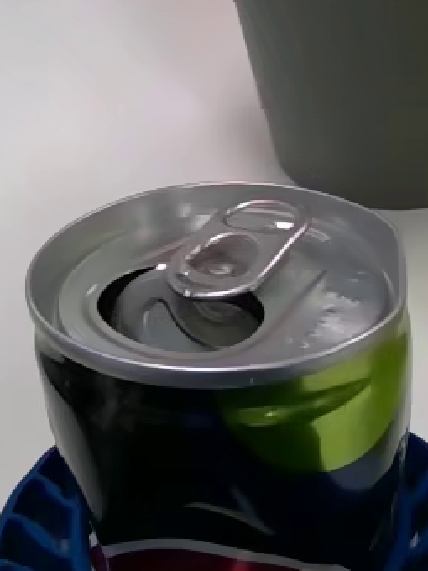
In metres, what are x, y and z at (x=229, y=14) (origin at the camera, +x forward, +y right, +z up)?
(0.555, 0.013, 0.236)

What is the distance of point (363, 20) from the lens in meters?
0.269

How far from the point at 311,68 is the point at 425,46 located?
0.177ft

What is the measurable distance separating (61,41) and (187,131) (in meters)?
0.217

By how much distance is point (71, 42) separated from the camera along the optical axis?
57.0 cm

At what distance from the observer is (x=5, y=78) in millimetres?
536

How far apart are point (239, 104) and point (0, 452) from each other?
11.00 inches

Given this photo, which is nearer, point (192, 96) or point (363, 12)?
point (363, 12)

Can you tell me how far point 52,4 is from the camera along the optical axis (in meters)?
0.643

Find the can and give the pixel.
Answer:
[229, 469]

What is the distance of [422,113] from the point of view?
29.9 cm

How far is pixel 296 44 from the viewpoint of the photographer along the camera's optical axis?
11.69 inches

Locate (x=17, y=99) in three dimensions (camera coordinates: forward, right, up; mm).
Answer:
(506, -153, 145)

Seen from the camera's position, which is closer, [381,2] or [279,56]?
[381,2]

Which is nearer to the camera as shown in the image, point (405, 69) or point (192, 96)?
point (405, 69)

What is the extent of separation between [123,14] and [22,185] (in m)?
0.261

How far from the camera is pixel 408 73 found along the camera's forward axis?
28.3 centimetres

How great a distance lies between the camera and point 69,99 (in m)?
0.495
